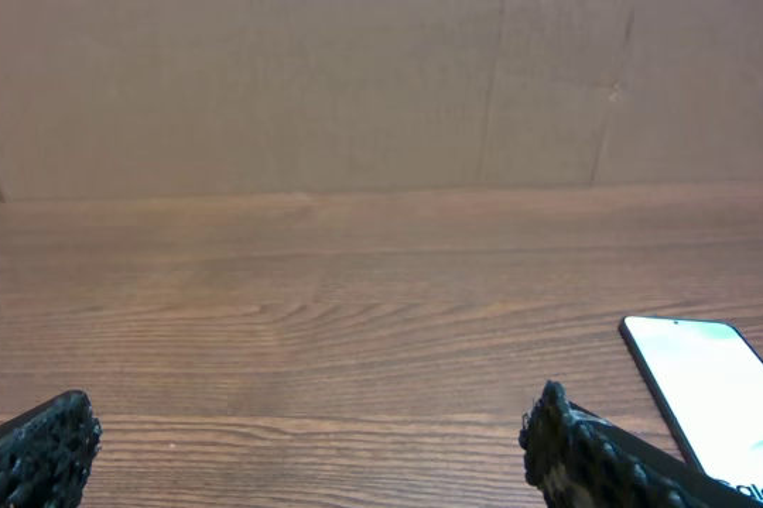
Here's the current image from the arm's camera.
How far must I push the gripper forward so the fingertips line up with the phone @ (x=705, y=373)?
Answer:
16.7 centimeters.
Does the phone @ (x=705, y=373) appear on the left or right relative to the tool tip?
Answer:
Right.
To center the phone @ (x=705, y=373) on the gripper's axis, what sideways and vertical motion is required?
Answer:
25.8 centimeters right; 13.2 centimeters down.
